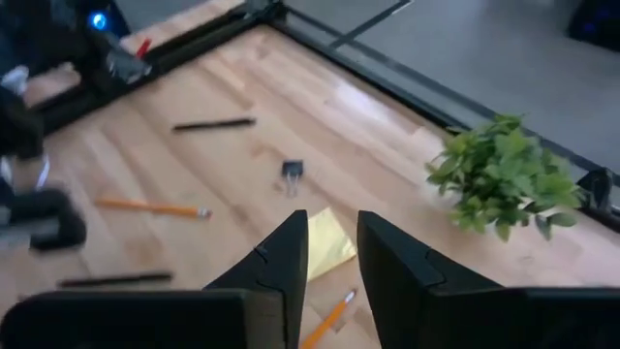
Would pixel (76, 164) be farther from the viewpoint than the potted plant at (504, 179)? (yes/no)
Yes

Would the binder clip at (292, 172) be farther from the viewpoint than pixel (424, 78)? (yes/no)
No

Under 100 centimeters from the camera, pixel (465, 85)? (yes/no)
No

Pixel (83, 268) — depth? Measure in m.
Roughly 0.412 meters.

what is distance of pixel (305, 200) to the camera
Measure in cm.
It's about 46.4 centimeters away.

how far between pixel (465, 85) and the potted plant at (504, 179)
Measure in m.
Straight line: 1.808 meters.

